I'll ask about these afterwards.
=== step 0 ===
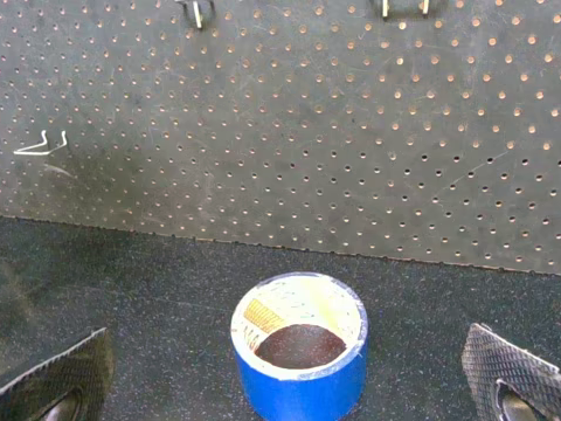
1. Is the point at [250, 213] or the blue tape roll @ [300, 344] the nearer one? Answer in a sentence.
For the point at [250, 213] versus the blue tape roll @ [300, 344], closer to the camera is the blue tape roll @ [300, 344].
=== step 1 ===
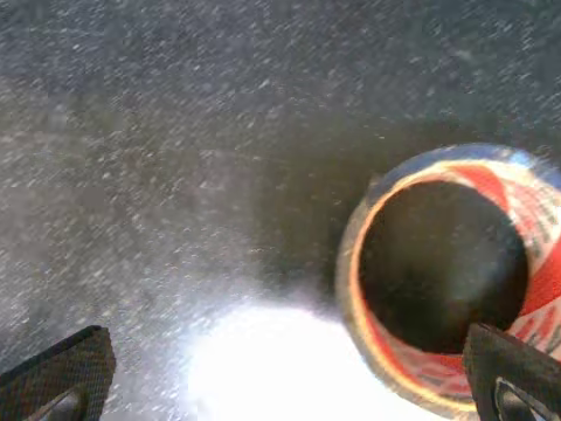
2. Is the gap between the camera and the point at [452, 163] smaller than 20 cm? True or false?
true
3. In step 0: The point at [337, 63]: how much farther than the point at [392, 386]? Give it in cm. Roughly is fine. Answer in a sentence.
The point at [337, 63] is farther from the camera than the point at [392, 386] by 6 cm.
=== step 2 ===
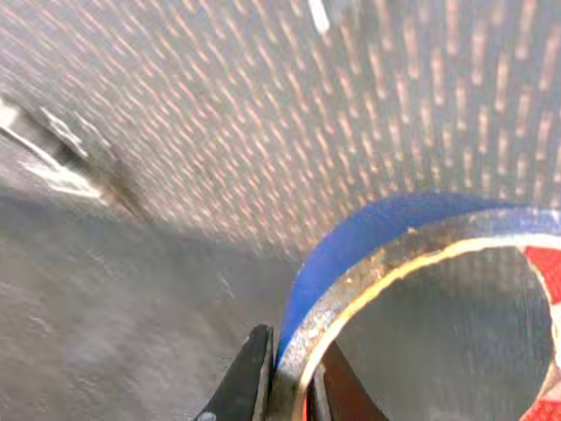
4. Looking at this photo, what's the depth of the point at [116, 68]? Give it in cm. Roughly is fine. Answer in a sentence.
The z-distance from the camera to the point at [116, 68] is 22 cm.
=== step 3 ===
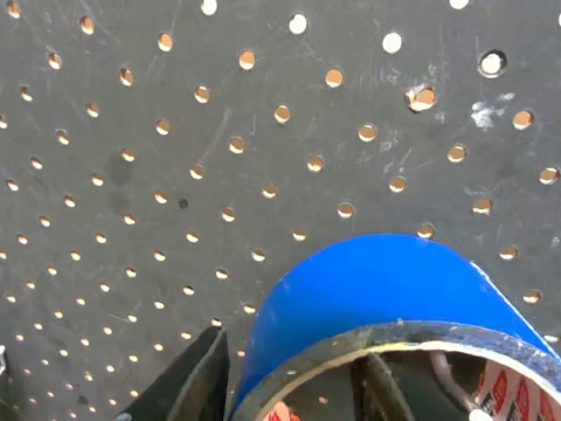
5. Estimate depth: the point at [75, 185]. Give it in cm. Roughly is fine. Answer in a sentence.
The estimated depth of the point at [75, 185] from the camera is 15 cm.
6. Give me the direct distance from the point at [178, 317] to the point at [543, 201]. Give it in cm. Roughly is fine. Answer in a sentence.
The segment joining the point at [178, 317] and the point at [543, 201] has a length of 14 cm.
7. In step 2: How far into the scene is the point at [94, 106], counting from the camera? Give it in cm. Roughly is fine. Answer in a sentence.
The point at [94, 106] appears at a camera distance of 26 cm.
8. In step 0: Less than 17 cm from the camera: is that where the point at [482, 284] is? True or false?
false
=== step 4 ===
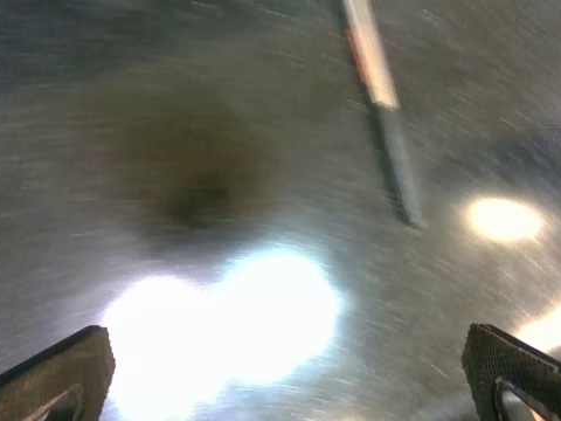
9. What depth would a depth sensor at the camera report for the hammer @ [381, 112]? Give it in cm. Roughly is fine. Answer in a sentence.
The hammer @ [381, 112] has a depth from the camera of 24 cm.
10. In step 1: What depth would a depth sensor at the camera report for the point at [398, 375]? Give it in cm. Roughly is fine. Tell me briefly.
The camera depth at the point at [398, 375] is 13 cm.
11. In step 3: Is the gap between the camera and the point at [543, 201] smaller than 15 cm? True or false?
true
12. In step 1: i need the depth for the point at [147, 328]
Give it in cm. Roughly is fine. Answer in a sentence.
The range from the camera to the point at [147, 328] is 20 cm.
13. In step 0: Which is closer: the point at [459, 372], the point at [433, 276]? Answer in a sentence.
The nearer to the camera, of the point at [459, 372] and the point at [433, 276], is the point at [459, 372].
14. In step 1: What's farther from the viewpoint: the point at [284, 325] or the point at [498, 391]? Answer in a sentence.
Measured from the camera, the farther of the point at [284, 325] and the point at [498, 391] is the point at [284, 325].
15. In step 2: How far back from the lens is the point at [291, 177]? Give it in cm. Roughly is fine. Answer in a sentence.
The z-distance from the camera to the point at [291, 177] is 26 cm.
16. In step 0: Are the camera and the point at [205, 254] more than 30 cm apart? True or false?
true
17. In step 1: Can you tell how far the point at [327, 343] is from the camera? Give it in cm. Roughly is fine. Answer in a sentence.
The camera sees the point at [327, 343] at a depth of 18 cm.
